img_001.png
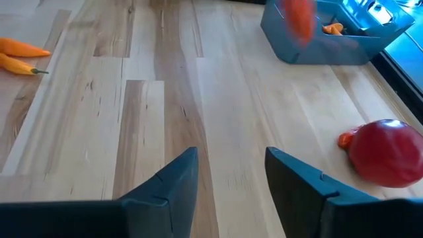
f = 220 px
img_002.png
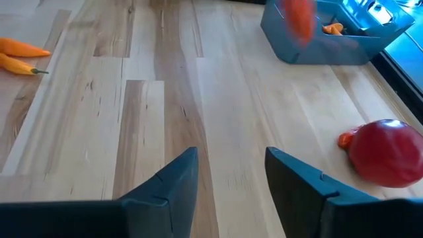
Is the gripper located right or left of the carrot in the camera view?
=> Right.
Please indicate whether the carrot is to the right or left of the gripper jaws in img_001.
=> Left.
